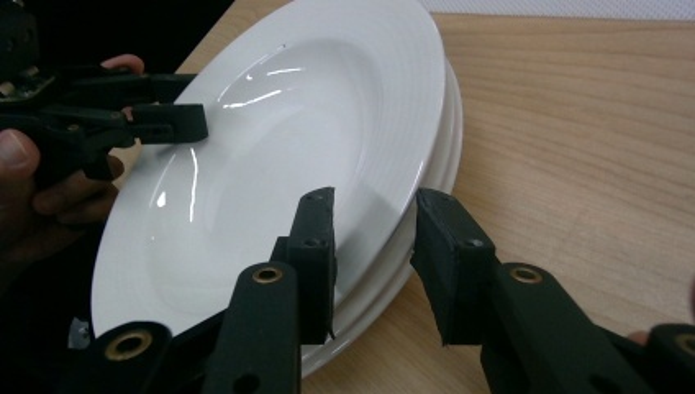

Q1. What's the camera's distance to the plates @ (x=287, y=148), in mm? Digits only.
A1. 211

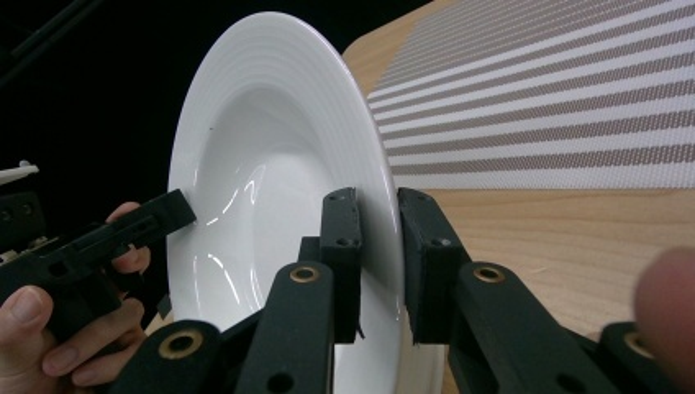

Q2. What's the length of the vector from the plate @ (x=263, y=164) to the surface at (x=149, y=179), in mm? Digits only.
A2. 1158

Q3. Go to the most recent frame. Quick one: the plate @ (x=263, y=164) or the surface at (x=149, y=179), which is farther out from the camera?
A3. surface at (x=149, y=179)

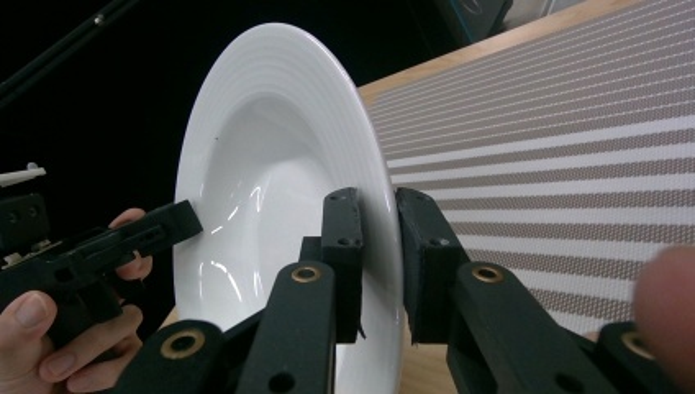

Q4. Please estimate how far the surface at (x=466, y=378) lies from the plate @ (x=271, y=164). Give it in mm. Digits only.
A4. 160

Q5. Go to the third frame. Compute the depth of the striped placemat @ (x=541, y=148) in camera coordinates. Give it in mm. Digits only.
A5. 267

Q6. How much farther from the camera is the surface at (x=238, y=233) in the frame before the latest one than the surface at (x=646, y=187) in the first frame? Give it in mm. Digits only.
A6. 96

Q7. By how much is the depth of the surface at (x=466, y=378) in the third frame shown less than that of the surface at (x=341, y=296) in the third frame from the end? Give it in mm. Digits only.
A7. 26

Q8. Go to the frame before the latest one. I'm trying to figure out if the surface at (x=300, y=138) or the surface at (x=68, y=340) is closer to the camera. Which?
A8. surface at (x=300, y=138)

